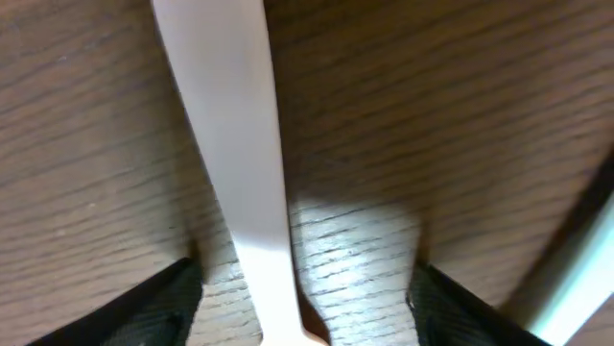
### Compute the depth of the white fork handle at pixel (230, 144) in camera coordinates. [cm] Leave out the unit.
7.5

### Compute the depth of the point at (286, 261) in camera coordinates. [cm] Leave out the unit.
8.8

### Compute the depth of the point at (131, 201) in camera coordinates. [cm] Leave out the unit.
8.7

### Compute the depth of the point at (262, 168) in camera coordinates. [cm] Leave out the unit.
7.7

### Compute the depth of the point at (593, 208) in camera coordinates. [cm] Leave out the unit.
8.4

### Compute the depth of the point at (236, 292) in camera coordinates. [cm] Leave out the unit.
10.0

